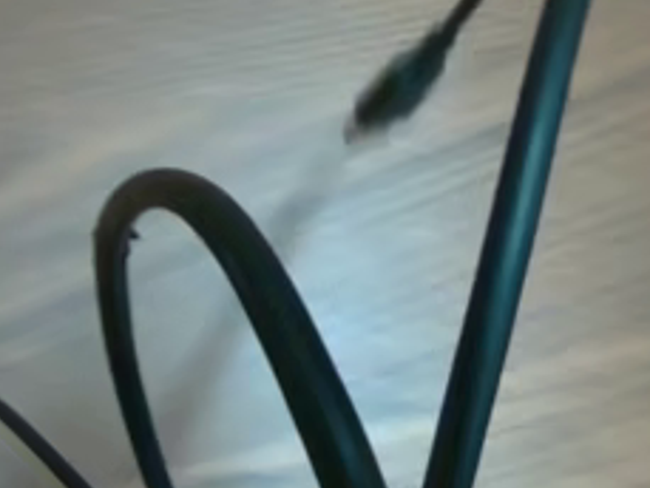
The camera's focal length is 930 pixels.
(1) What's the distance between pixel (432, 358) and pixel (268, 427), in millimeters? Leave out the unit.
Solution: 62
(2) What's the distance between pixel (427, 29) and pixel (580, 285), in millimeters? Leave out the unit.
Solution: 113
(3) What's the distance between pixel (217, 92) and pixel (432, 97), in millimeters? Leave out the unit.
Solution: 79
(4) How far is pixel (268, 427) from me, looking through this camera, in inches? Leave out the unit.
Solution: 12.4
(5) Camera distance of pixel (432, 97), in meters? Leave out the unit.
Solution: 0.346
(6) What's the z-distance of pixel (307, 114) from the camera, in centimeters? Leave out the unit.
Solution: 33.9
